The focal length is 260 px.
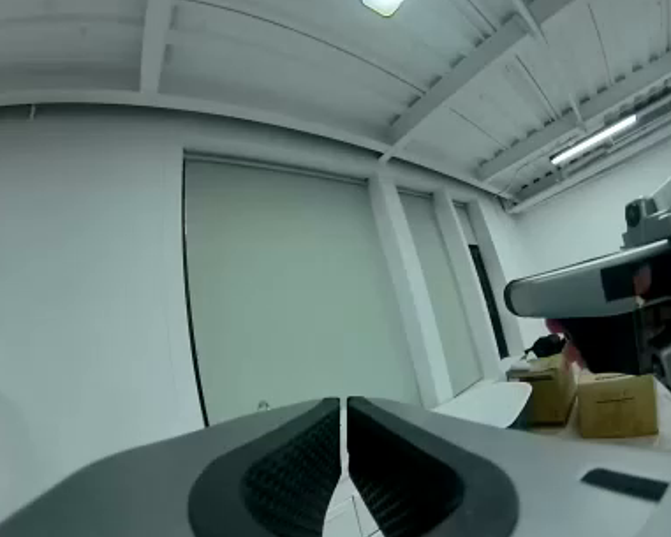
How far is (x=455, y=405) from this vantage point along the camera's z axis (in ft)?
5.310

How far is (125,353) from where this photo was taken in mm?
958

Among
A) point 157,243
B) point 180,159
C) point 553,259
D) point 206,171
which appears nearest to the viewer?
point 157,243

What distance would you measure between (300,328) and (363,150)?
63.75 inches

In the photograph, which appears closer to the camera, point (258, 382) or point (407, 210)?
point (258, 382)

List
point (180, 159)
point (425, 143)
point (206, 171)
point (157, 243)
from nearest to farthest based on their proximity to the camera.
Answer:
point (157, 243) < point (180, 159) < point (206, 171) < point (425, 143)

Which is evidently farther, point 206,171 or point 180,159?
point 206,171

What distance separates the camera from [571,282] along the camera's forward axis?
0.118 m

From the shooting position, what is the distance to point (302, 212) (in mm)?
1877

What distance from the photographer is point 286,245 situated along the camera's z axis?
172.8 cm

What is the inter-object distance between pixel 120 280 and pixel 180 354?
17.25 inches

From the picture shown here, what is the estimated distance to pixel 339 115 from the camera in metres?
1.906

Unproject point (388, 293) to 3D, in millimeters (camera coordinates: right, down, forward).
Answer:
(423, 198, 2098)

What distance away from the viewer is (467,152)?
2688mm

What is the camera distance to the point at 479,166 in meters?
3.020

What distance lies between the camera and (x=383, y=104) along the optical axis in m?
1.873

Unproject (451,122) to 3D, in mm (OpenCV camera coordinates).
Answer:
(1066, -1360, 2166)

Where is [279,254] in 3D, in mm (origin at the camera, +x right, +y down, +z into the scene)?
(-360, -91, 1678)

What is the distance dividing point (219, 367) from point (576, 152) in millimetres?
4077

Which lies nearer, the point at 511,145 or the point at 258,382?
the point at 258,382

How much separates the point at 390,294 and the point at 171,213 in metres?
1.626

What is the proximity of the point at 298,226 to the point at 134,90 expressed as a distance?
1.297 meters

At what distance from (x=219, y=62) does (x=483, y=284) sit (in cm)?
336.2
